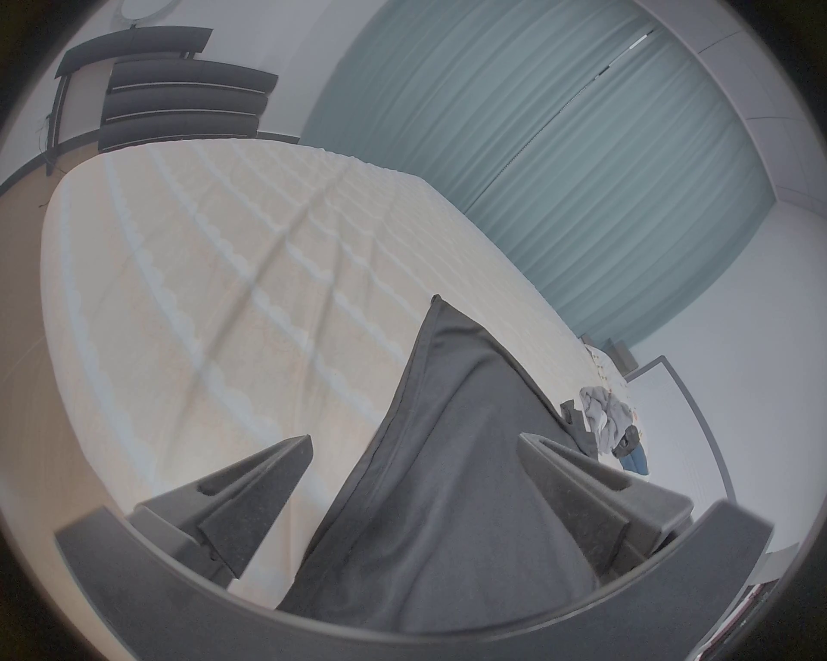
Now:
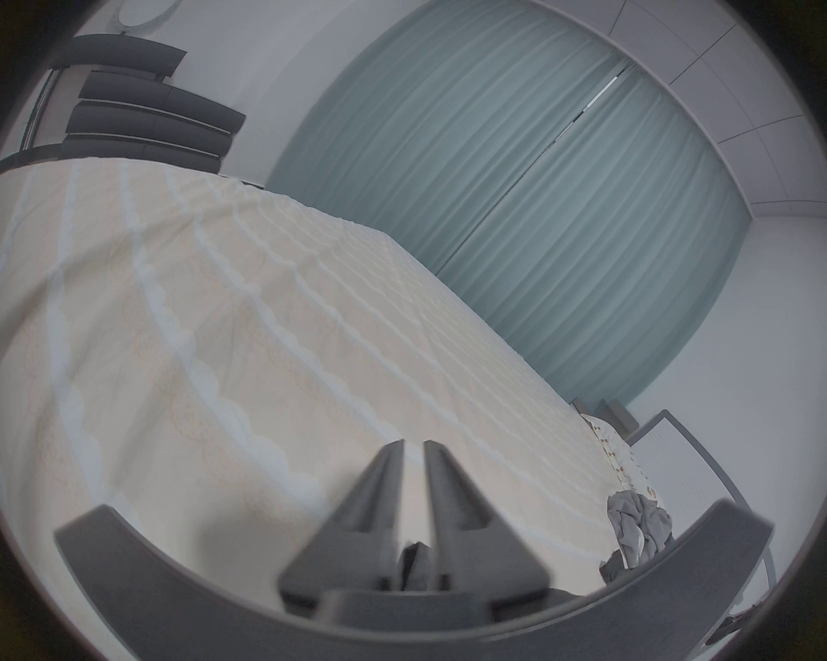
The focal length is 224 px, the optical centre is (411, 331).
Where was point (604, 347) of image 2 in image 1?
[613, 290]
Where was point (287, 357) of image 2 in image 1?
[400, 244]
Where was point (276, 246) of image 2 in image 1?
[372, 196]
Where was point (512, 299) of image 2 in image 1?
[531, 237]
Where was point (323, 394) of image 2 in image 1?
[415, 258]
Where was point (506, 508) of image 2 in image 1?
[492, 325]
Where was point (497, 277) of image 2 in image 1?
[519, 217]
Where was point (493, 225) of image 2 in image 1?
[517, 170]
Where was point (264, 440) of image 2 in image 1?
[402, 264]
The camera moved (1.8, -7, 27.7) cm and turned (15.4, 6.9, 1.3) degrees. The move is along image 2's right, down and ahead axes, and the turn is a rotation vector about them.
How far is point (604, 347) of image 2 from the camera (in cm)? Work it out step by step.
Match in image 1: (613, 290)
Lens distortion: too large to triangulate
Estimated depth: about 123.3 cm
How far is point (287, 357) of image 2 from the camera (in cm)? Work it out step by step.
Match in image 1: (400, 244)
Lens distortion: too large to triangulate
Estimated depth: about 15.4 cm
